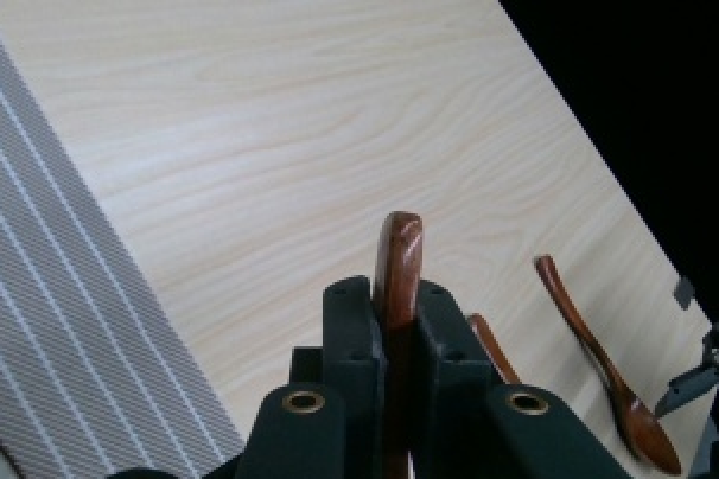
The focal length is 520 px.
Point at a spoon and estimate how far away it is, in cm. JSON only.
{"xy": [646, 439], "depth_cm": 37.5}
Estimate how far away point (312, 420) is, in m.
0.07
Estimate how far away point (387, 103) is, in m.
0.38
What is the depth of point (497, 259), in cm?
37.8
